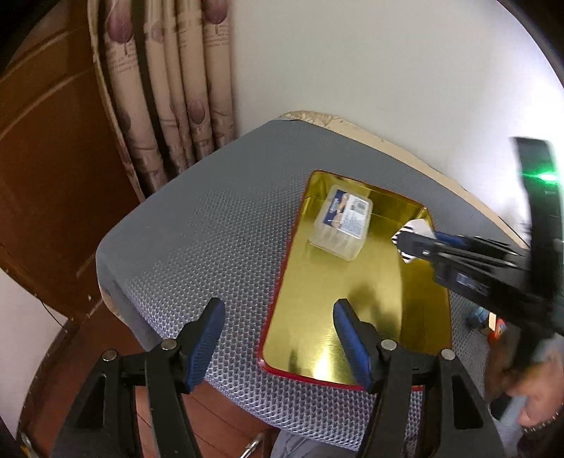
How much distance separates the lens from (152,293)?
21.8 centimetres

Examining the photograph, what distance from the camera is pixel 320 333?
0.676ft

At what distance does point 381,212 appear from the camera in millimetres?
293

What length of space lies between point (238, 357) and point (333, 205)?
0.20 m

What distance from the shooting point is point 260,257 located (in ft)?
0.84

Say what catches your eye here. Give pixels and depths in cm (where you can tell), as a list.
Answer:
- curtain (169, 98): 43.8 cm
- brown wooden door (52, 158)
- grey mesh mat (218, 226)

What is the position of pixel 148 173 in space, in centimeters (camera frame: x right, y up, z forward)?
(-38.1, 20.7, 52.9)

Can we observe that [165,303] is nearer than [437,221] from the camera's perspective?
Yes

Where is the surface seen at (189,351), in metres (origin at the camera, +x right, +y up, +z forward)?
(-0.036, -0.043, 0.074)

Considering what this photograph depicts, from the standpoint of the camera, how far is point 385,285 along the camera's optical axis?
0.24m

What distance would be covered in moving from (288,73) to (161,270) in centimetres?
64.9

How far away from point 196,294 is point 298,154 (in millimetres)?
313

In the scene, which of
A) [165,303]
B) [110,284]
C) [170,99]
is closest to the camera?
[165,303]

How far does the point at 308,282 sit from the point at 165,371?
0.630 ft

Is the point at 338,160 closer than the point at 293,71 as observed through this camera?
Yes

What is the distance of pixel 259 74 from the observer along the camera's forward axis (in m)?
0.56

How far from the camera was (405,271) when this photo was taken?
25.3 cm

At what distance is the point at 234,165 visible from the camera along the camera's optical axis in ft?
1.16
